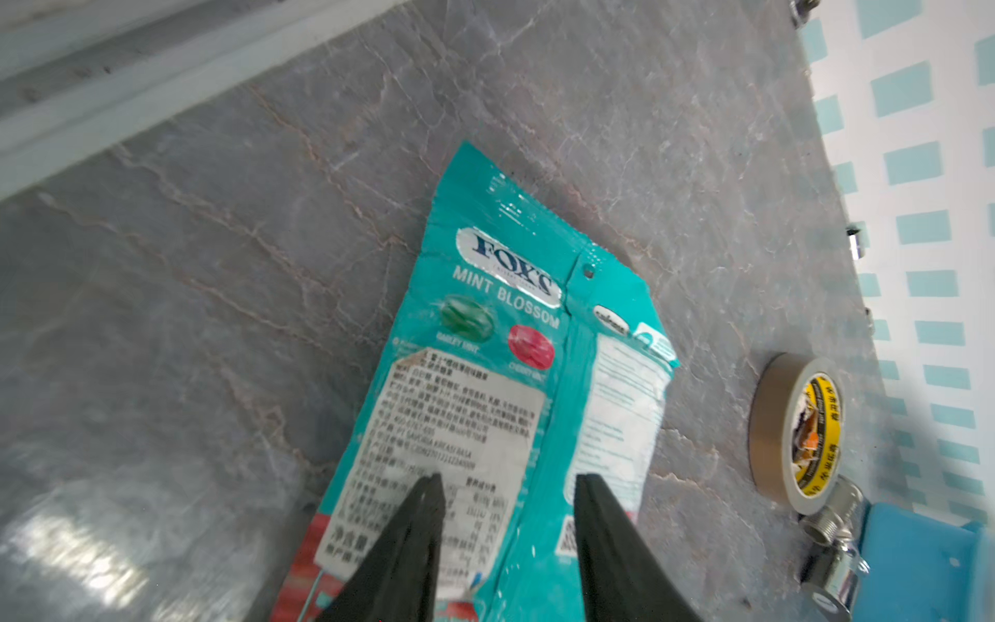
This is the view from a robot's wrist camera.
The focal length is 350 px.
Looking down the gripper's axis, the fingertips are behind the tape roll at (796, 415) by 12.1 centimetres.
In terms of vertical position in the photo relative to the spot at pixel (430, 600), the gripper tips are further up.
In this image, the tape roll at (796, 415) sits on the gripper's right.
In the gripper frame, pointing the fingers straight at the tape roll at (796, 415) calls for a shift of 20.6 centimetres to the right and 8.9 centimetres down.
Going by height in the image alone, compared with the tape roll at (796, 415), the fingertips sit lower.
